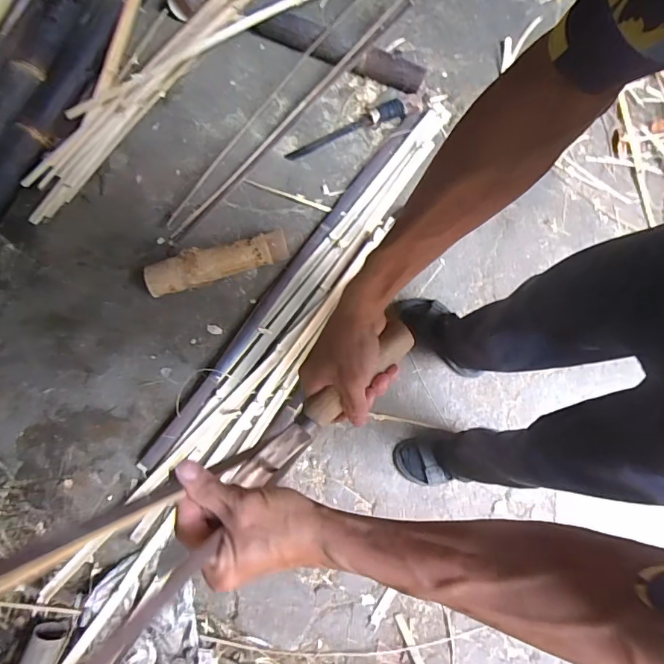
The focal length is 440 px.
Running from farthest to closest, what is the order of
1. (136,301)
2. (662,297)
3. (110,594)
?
(136,301) > (110,594) > (662,297)

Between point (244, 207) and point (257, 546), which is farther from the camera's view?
point (244, 207)

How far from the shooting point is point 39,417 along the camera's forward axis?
1002mm

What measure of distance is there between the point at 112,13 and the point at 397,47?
0.786 m

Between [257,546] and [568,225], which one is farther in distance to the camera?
[568,225]

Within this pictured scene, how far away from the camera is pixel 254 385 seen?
1.028 m

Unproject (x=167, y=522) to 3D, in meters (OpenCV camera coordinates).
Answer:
(-0.357, 0.413, 0.956)

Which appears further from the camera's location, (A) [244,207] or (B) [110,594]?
(A) [244,207]

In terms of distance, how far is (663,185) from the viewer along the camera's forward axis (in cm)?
119.6

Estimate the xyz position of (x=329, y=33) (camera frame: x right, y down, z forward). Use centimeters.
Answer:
(-0.7, -83.2, 123.1)

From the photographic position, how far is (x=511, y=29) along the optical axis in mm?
1328

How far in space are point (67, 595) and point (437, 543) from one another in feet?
3.308

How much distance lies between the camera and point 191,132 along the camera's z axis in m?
1.177

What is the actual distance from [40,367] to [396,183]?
0.983 m

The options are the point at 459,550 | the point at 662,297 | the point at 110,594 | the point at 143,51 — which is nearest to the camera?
the point at 459,550

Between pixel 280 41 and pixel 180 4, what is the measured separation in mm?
281

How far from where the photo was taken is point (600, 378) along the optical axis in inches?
40.40

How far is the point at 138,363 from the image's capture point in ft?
3.406

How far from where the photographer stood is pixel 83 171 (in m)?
1.124

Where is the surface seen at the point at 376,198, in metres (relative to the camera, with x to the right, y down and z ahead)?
(0.116, -0.350, 1.152)

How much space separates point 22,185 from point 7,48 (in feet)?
1.210

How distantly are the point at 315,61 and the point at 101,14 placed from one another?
0.574m

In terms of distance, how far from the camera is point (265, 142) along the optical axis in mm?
1174
